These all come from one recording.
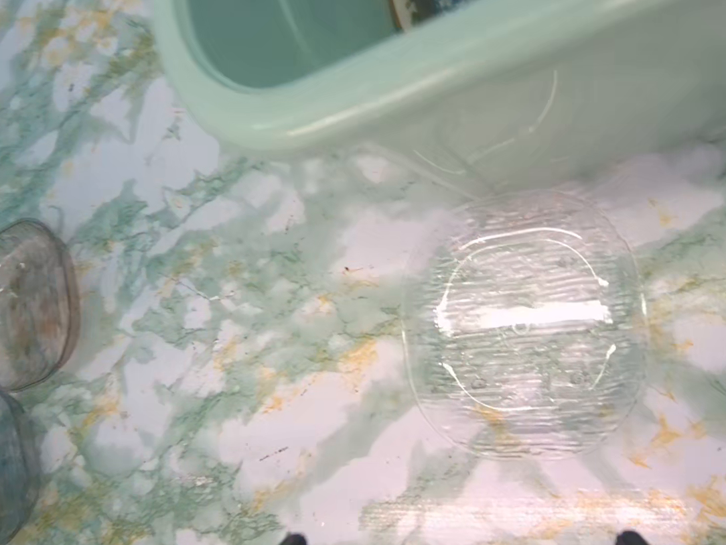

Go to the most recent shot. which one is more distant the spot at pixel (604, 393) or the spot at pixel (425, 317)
spot at pixel (425, 317)
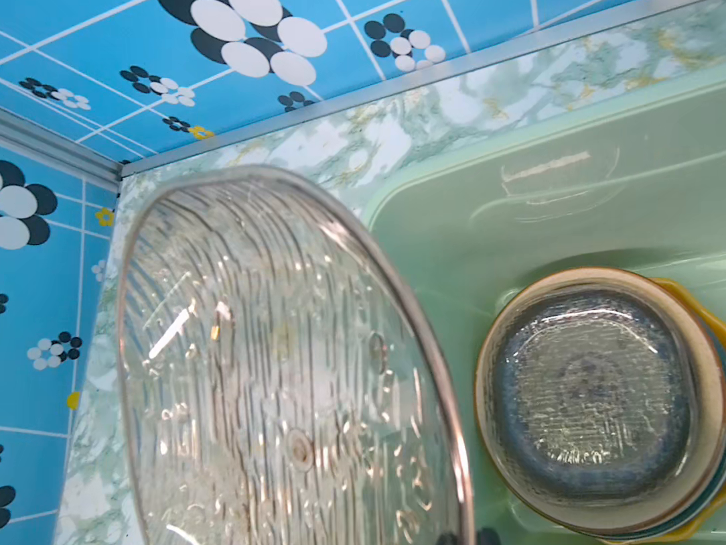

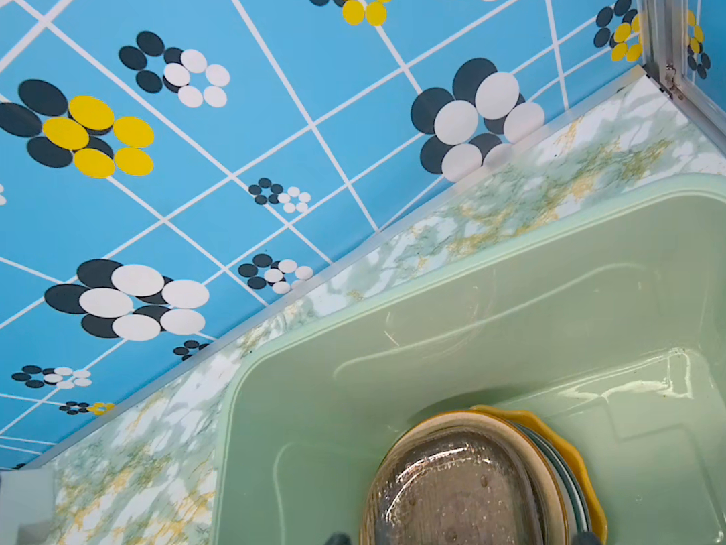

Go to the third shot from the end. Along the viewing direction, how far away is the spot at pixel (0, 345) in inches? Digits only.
21
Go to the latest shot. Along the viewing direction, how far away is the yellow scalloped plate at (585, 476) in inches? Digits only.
12
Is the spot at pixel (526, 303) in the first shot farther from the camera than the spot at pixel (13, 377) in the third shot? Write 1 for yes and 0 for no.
0
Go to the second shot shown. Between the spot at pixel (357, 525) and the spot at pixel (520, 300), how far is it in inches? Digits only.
10
